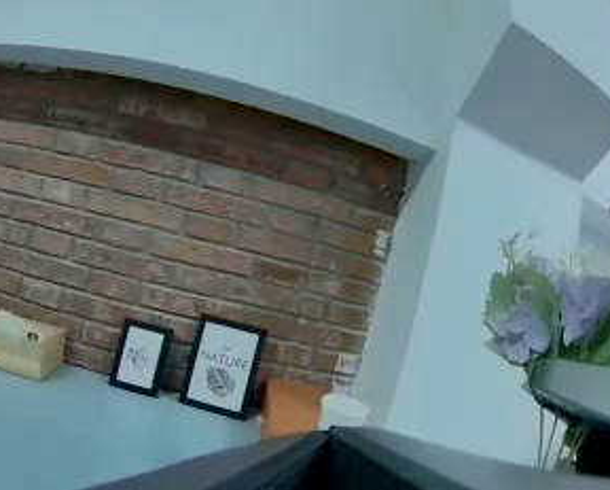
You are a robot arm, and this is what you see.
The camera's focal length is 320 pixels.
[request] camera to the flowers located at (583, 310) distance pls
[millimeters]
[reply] 160 mm
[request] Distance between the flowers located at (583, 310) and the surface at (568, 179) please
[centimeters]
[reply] 73.8 cm
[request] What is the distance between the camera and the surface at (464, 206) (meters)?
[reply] 0.610 m
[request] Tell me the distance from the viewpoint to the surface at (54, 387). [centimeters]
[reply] 53.4 cm
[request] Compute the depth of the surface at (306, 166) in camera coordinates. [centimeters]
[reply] 76.4 cm
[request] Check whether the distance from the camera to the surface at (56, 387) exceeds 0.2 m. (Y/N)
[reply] Y
